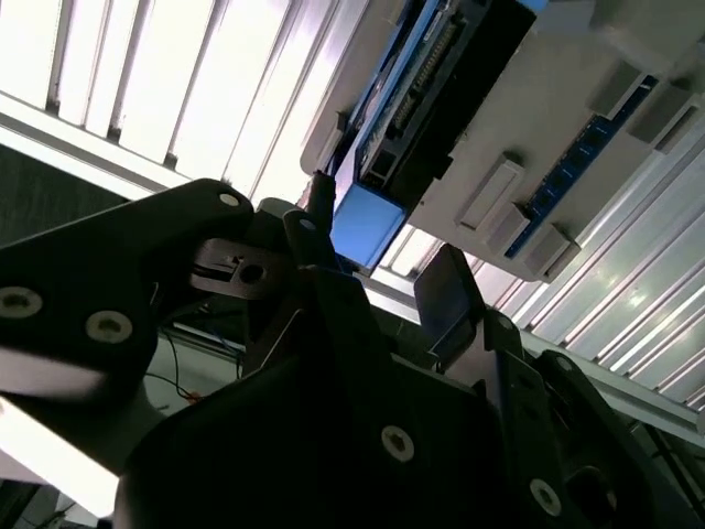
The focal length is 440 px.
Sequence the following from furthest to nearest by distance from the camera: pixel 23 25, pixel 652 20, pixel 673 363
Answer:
pixel 673 363
pixel 23 25
pixel 652 20

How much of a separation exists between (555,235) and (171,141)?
0.898 feet

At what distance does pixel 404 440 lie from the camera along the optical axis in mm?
64

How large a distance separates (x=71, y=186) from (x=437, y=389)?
1.308 meters

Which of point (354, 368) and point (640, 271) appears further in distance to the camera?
point (640, 271)

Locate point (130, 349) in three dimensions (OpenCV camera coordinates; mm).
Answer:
(-32, 13, 63)

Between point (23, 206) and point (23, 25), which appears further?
point (23, 206)

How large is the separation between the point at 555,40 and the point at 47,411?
11.53 inches

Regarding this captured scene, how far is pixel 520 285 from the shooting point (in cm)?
35.0

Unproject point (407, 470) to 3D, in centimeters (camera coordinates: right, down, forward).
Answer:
(0.8, 2.9, 6.0)

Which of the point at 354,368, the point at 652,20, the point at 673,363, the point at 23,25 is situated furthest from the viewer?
the point at 673,363

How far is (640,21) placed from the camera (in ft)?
0.425

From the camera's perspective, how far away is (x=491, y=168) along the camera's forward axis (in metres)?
0.290

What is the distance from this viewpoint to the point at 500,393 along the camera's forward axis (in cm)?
8.7

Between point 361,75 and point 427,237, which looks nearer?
point 361,75

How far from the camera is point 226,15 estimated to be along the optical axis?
0.253 m

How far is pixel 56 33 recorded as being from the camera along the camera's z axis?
0.256 m

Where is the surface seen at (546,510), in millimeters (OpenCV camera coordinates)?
(30, 38, 65)

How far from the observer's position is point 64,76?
27.0 cm

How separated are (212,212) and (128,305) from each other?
0.035 meters

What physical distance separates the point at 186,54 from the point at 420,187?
0.650 feet

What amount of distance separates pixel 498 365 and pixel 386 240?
0.068m

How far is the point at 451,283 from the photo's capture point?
131mm
